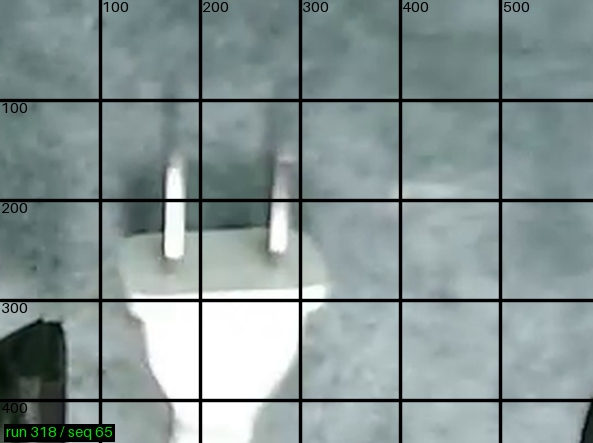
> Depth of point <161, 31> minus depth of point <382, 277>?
-2.1 centimetres
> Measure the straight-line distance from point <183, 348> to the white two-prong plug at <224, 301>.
0.9 centimetres
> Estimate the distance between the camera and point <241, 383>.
13.0 centimetres
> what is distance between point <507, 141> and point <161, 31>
4.8 centimetres
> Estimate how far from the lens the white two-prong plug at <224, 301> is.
12.2 centimetres
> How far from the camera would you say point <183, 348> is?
12.5 centimetres
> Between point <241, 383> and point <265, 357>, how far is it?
0.5 centimetres
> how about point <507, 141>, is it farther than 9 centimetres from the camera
yep
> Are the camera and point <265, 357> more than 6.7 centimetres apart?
yep
